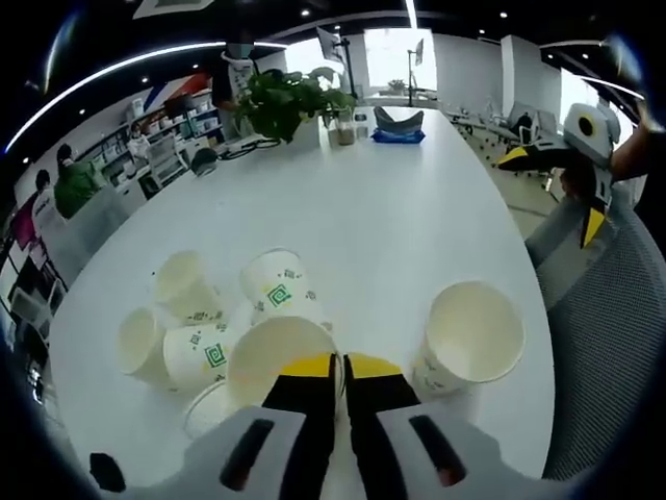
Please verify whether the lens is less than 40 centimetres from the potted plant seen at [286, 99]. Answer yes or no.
no
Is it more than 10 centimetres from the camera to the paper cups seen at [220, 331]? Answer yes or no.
yes
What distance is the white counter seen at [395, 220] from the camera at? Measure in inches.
13 inches
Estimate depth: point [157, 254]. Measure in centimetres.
35 centimetres
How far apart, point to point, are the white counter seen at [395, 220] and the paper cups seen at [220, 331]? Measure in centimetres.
28 centimetres
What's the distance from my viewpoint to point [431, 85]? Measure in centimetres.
376 centimetres
